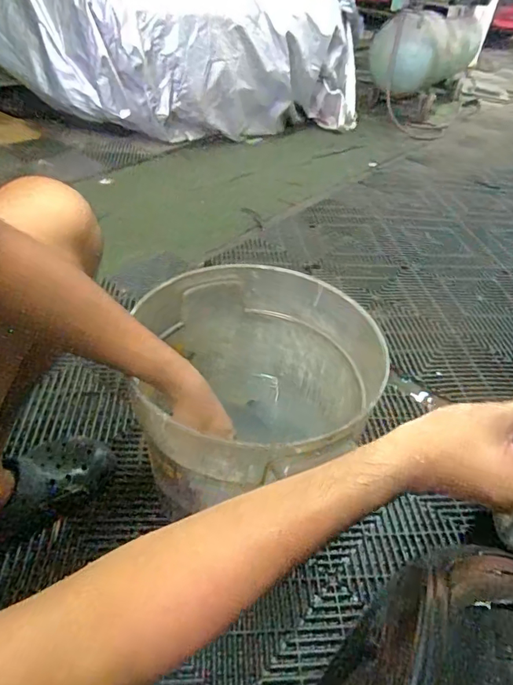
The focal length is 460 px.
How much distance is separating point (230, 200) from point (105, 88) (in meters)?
0.53

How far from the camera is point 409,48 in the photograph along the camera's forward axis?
7.265 feet

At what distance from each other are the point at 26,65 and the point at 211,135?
25.19 inches

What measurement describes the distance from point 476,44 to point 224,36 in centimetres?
155.6

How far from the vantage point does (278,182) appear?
66.09 inches

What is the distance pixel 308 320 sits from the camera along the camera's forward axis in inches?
26.80

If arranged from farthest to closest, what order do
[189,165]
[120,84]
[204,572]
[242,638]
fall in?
[189,165] > [120,84] > [242,638] > [204,572]

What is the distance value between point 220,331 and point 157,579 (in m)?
0.47

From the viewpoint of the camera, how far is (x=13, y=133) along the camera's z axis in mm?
1622

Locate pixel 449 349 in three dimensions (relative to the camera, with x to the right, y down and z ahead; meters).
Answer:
(0.436, 0.015, 1.049)

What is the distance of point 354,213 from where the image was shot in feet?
4.87

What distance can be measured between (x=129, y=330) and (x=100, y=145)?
1.43 meters

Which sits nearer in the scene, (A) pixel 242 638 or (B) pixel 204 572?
(B) pixel 204 572

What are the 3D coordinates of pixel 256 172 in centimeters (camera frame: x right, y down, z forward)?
(-0.1, -61.8, 168.5)

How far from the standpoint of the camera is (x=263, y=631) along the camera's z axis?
1.932 feet

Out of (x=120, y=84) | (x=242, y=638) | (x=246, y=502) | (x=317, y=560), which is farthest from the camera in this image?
(x=120, y=84)

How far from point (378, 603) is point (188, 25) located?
1647 mm

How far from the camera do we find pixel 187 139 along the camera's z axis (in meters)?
1.72

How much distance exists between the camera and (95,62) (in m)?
1.42

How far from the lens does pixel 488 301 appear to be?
1190mm

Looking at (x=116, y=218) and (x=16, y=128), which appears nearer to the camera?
(x=116, y=218)

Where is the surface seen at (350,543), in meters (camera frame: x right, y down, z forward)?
(0.136, 0.294, 0.676)
